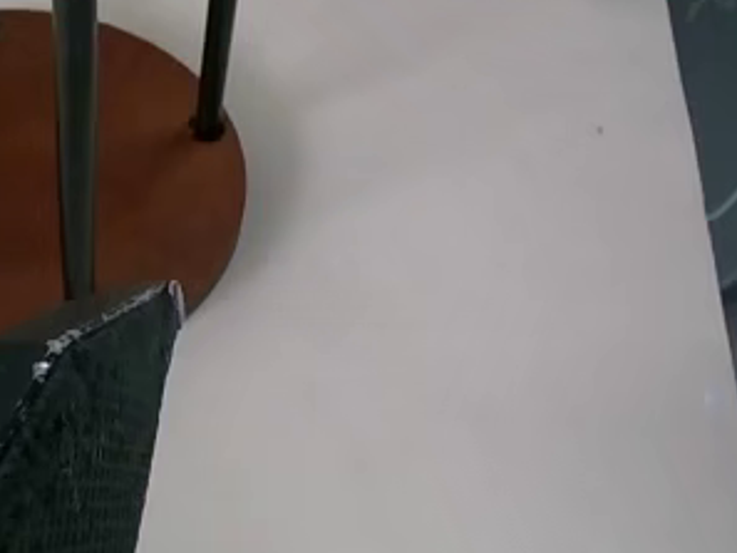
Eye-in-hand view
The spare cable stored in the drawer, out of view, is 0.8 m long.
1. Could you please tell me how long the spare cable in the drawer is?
0.8 m
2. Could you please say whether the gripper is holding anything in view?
No, it does not appear to be holding anything in view.
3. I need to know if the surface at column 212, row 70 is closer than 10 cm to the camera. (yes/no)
No
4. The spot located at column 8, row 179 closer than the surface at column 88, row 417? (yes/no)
No
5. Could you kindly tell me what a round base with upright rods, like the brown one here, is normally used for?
Supporting or holding things up
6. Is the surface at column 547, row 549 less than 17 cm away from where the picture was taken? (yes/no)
No
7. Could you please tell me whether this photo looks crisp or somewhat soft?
Somewhat soft and blurry
